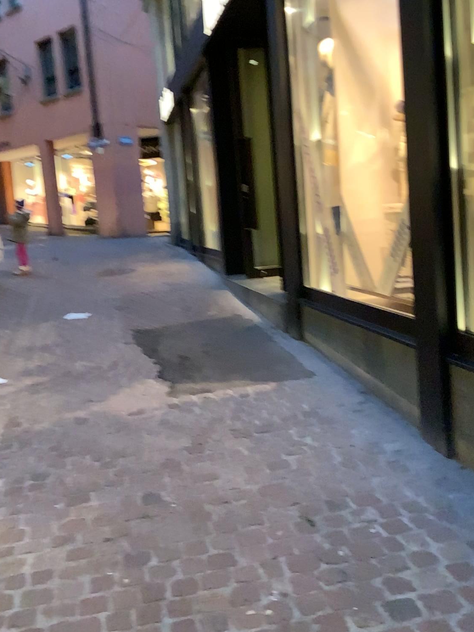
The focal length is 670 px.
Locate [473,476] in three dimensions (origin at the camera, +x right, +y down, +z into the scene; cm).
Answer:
(97, 66, 283)

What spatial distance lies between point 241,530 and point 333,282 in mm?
2429

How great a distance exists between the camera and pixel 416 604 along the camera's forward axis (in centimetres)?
201

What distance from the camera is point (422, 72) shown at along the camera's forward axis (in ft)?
9.04

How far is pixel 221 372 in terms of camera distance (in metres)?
4.47

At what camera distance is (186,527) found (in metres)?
2.57

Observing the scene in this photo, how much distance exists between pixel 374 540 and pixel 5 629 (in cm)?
123

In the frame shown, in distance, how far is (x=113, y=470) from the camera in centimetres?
313

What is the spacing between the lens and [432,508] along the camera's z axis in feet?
8.42

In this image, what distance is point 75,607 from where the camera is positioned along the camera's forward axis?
2.13 m

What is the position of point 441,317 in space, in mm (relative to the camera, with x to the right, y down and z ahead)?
(850, 6, 2836)

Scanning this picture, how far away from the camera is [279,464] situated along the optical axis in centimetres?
306

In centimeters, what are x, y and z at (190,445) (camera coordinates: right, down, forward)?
(-23, 64, 336)

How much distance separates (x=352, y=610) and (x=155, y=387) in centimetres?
249

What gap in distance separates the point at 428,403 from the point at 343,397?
1.01m

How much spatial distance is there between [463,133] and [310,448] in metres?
1.56

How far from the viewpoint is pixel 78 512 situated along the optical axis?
2761mm
